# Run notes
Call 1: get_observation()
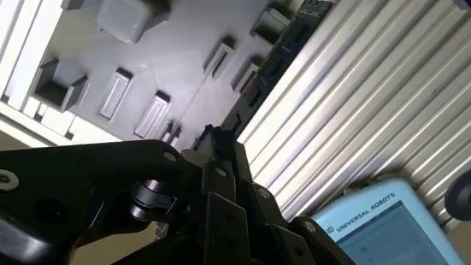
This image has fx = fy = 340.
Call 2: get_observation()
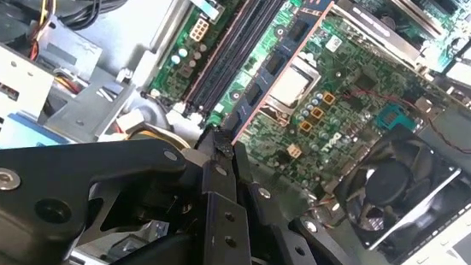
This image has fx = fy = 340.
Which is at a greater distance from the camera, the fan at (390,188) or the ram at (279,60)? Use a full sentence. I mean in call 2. Of the fan at (390,188) and the ram at (279,60), the camera is farther from the fan.
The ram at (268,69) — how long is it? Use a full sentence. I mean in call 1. Measured end to end, the ram at (268,69) is approximately 6.9 cm.
